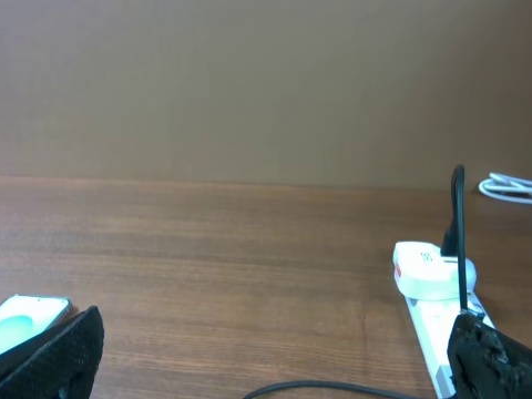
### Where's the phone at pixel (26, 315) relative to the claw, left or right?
left

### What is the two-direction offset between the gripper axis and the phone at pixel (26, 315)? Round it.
24 centimetres left; 17 centimetres down

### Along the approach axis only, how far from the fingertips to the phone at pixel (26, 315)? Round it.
19 centimetres

